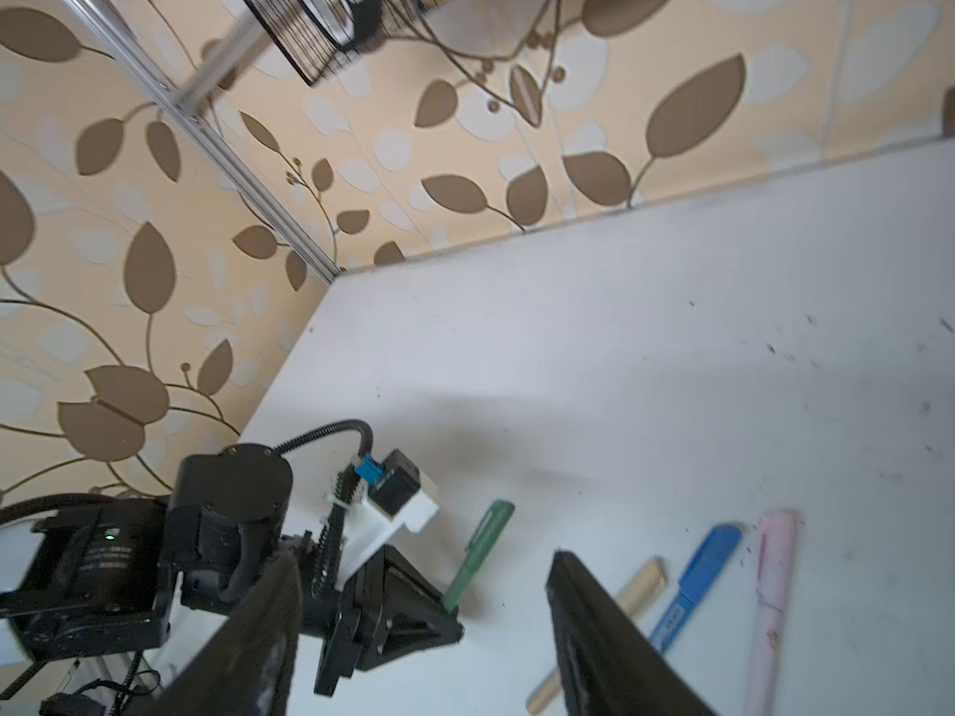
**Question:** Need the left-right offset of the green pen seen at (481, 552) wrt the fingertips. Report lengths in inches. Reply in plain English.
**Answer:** To line the gripper up with the green pen seen at (481, 552), it needs to move 1.8 inches to the right.

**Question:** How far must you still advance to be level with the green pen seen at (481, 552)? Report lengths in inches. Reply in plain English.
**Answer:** Along the gripper's pointing direction, the green pen seen at (481, 552) lies ahead of the fingertips by 5.8 inches.

